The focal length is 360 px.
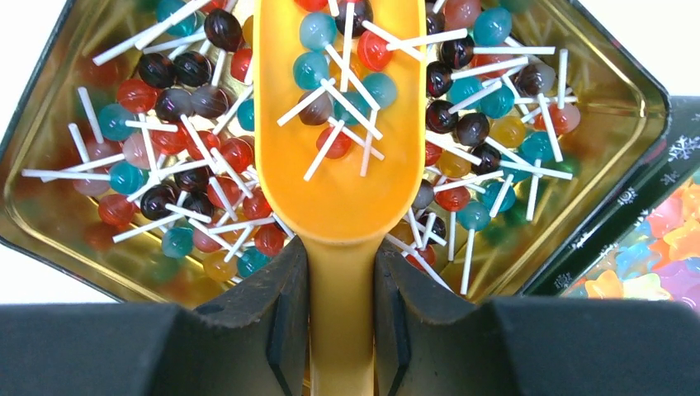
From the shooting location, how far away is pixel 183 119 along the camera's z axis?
145 mm

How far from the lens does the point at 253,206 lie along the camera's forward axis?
157 mm

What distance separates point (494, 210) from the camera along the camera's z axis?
0.16 metres

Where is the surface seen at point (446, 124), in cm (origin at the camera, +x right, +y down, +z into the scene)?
(4.2, -3.1, 15.3)

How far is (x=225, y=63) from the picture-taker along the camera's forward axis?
14.8cm

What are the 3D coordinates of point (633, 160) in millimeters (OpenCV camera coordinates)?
(100, -13, 123)

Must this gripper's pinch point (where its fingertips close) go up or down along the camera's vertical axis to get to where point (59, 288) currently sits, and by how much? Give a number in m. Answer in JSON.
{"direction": "down", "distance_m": 0.029}

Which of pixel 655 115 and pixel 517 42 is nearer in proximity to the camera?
pixel 655 115

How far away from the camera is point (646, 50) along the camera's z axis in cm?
16.0

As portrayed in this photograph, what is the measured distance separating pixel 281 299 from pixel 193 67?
0.343 ft

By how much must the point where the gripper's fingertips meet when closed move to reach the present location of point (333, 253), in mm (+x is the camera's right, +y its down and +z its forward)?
(-1, 0, -32)

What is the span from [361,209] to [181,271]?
0.312ft

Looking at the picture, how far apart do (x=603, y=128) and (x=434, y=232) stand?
0.261 ft

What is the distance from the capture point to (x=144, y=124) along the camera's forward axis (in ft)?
0.47

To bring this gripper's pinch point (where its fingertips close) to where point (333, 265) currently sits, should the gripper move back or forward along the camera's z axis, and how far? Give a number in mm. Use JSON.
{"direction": "back", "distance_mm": 31}

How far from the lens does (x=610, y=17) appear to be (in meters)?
0.15

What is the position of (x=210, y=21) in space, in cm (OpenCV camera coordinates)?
(-5.1, -6.5, 13.1)

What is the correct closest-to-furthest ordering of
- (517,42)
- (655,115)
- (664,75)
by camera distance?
(655,115)
(517,42)
(664,75)

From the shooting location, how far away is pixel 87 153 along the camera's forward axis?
0.14 metres

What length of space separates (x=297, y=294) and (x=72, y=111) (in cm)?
10.5

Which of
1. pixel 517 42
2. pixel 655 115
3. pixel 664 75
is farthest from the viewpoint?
pixel 664 75

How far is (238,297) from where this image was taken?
0.08 meters

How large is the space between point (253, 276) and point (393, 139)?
74 millimetres

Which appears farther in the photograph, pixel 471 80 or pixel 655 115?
pixel 471 80

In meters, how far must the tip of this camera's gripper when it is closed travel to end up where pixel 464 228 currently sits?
0.06

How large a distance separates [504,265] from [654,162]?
66 millimetres
